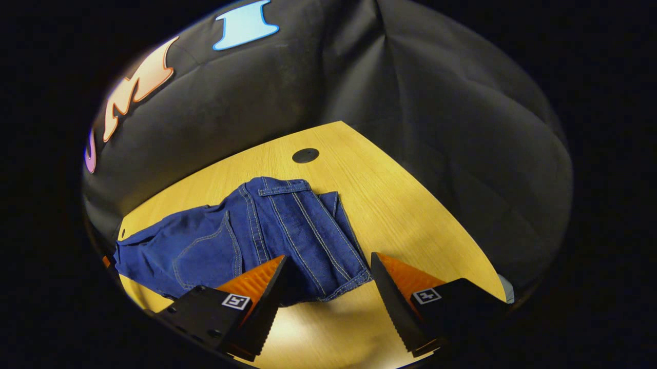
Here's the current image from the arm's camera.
How far away from the viewer does the point at (x=307, y=124) sit? Measure in cm. Roughly is fine. Say it as you would aloud.
Forty-two centimetres
What distance is the point at (x=191, y=199) from the camera at? Measure in cm. Roughly is fine. Say it as you would aloud.
Twenty-seven centimetres
In this picture, how far from the camera is the point at (x=355, y=173)? Measure in cm. Roughly is fine. Say it as you would aloud.
Twenty-five centimetres
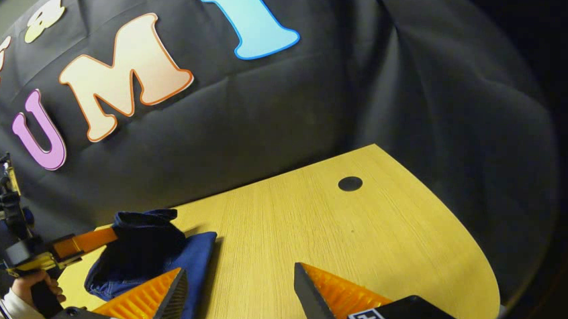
How far away from the viewer does the point at (x=97, y=98) sit? Measure in cm. Roughly is fine. Say it as you would aloud.
Thirty-nine centimetres
What distance is the point at (x=256, y=19) from the camera at? Measure in cm. Roughly is fine. Say it as you would aloud.
Forty-two centimetres
In this picture, how far from the camera is the point at (x=342, y=53)? Measure in cm. Roughly is fine. Say it as you would aloud.
Forty-nine centimetres
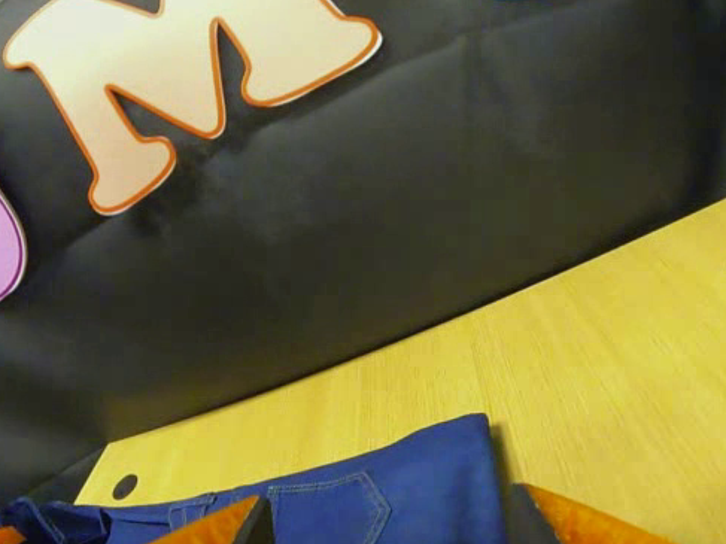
How far away from the viewer does the point at (x=222, y=224) sit? Measure in cm. Roughly is fine. Say it as you would aloud.
Forty-eight centimetres
What distance is the point at (x=64, y=362) from the camera at? Measure in cm. Roughly is fine. Say it as you would aloud.
Fifty-four centimetres
In this picture, how far from the camera is the point at (x=234, y=131)? Measure in cm. Roughly is fine. Say it as you would aloud.
Forty-four centimetres
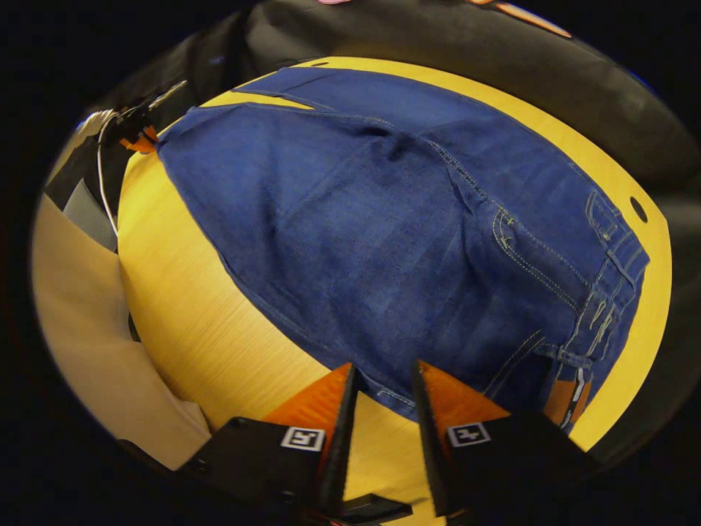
How far away from the viewer does the point at (x=376, y=135) sit? Measure in cm. Roughly is fine. Say it as you would aloud.
Twenty centimetres
What distance is the point at (x=345, y=154) from the camera at? Measure in cm. Roughly is fine. Say it as you would aloud.
Nineteen centimetres
In this picture, how far from the camera is the point at (x=396, y=146)? Measure in cm. Roughly is fine. Say it as you would aloud.
Nineteen centimetres
